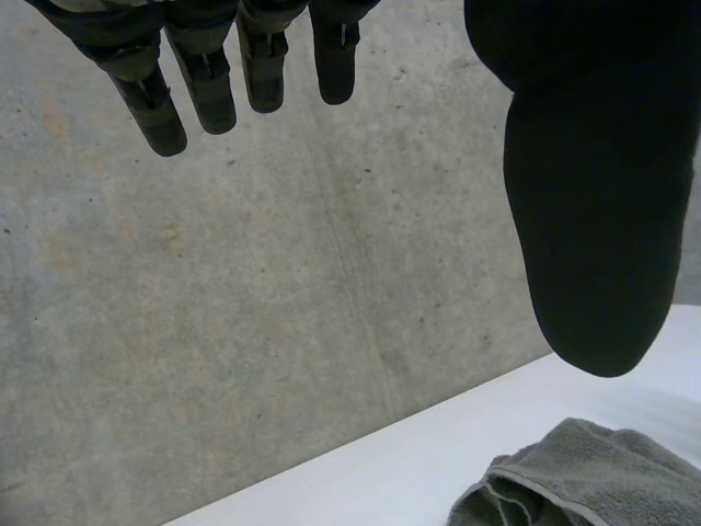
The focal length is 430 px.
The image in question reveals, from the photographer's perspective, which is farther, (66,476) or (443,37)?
(443,37)

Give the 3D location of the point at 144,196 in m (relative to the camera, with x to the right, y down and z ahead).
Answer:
(-0.298, -0.101, 0.615)

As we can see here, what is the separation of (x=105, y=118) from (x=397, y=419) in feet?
2.12

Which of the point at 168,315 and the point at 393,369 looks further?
the point at 393,369

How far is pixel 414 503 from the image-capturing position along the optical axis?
53.4cm

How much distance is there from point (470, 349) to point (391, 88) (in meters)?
0.48

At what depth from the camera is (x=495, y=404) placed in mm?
705

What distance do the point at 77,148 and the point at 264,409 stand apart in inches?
18.28

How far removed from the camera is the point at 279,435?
2.236 ft

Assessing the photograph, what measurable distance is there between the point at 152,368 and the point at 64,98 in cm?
39.5

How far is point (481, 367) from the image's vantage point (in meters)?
0.79

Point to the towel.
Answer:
(592, 482)

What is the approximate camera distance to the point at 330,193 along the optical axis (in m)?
0.70

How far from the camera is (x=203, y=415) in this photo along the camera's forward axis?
647 millimetres

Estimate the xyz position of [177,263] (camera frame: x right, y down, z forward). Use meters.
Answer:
(-0.255, -0.005, 0.631)

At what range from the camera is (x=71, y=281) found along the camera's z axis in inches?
23.27

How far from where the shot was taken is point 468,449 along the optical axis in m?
0.61
